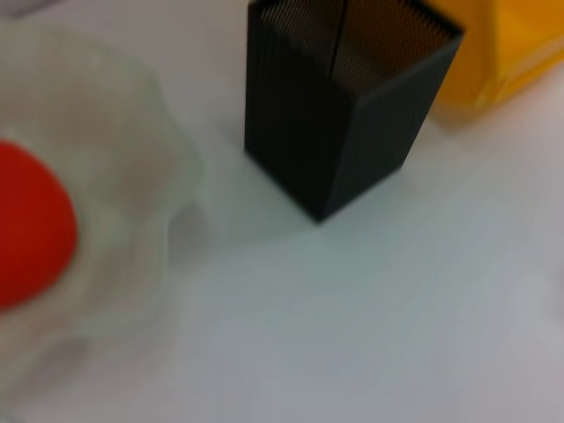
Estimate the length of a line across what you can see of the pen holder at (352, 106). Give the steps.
Physical span ≈ 9.6 cm
Opposite edges: (246, 111), (427, 111)
Span in pixels = 427 − 246 = 181 px
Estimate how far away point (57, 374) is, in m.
0.26
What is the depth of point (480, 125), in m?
0.35
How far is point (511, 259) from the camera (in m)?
0.30
